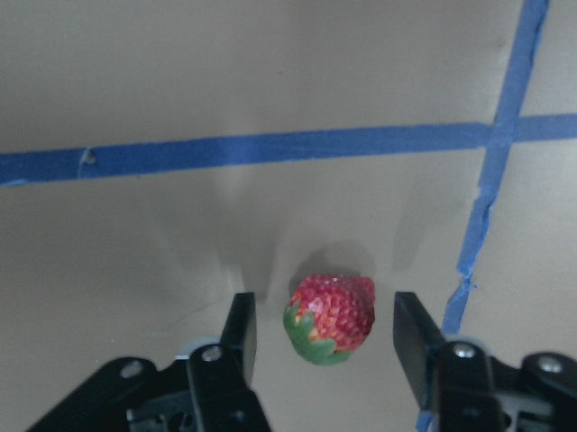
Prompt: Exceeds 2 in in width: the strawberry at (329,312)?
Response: no

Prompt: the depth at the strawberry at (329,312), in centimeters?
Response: 14.3 cm

